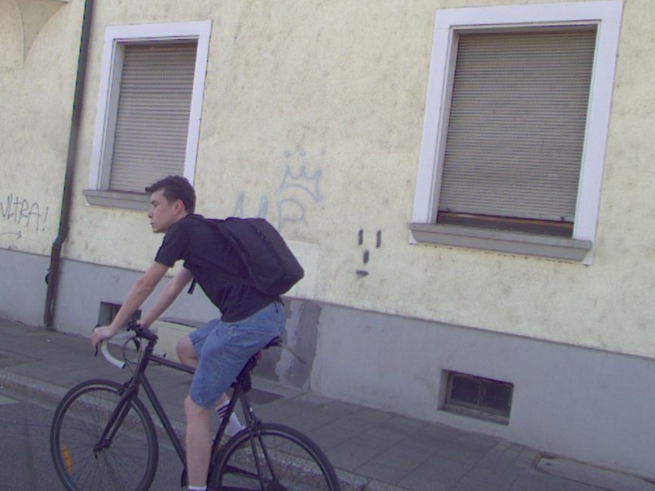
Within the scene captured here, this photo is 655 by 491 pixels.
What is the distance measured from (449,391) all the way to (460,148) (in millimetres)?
2133

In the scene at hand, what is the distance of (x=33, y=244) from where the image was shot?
8.98m

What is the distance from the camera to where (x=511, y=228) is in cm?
682

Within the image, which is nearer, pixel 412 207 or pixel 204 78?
pixel 412 207

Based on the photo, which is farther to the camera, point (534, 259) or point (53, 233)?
point (53, 233)

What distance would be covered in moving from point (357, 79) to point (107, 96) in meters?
3.18

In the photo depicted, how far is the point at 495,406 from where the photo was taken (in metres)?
9.23

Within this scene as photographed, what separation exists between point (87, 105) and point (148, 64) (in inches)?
35.7

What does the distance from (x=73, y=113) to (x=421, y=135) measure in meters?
4.39

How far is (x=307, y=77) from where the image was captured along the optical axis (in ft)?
24.6

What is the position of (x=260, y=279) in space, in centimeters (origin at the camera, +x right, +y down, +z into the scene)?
(-32, 16, 350)

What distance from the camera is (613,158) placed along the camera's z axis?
636 cm

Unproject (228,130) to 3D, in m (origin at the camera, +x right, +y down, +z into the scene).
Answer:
(-1.06, -1.18, 7.87)

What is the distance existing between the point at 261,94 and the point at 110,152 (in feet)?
7.14

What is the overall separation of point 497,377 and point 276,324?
142 inches

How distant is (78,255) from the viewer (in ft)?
28.5

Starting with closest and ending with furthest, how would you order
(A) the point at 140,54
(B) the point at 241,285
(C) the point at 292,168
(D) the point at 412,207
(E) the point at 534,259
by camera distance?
(B) the point at 241,285 < (E) the point at 534,259 < (D) the point at 412,207 < (C) the point at 292,168 < (A) the point at 140,54

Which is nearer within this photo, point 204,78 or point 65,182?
point 204,78

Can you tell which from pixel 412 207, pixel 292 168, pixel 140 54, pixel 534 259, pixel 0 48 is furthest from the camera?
pixel 0 48

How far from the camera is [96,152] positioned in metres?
8.61

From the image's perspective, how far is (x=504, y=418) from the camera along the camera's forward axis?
9184 millimetres

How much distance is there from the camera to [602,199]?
6363mm

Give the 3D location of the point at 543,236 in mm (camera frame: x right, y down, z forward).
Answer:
(1813, -71, 6644)
